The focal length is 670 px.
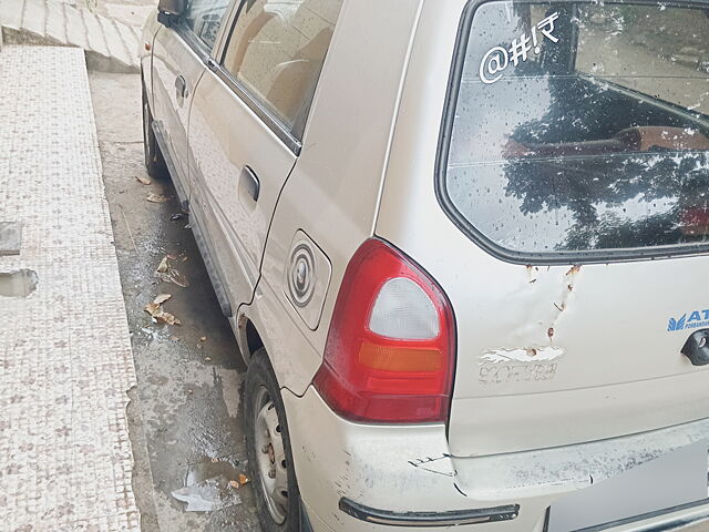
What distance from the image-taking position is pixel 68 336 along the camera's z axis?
2.83m

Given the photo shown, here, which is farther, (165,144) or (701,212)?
(165,144)

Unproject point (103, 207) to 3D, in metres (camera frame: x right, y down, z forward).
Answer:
(-1.47, -0.34, 3.90)

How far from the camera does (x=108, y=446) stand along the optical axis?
2.30 metres

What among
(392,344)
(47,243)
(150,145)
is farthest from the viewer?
(150,145)

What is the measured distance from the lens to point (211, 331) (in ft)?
10.9

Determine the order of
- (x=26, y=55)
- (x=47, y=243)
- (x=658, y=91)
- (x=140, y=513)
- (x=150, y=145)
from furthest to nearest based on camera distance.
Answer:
(x=26, y=55), (x=150, y=145), (x=47, y=243), (x=140, y=513), (x=658, y=91)

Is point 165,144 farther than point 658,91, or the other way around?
point 165,144

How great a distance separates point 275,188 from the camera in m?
1.95

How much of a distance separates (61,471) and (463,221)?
160 centimetres

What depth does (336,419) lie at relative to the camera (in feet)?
5.05

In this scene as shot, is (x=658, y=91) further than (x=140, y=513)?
No

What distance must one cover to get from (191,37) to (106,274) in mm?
1268

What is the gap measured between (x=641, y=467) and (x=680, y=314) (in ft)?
1.29

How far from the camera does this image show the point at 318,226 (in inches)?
65.8

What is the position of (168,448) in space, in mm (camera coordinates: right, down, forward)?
(-720, 707, 2586)

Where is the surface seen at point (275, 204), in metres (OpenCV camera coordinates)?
(-0.23, -0.18, 1.93)

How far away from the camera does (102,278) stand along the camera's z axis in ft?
10.8

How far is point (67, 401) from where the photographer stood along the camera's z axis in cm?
246

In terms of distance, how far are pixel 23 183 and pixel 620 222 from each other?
3655 millimetres

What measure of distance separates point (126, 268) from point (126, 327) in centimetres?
88

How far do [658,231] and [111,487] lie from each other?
1.80m

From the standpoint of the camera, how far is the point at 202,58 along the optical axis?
3.03 meters
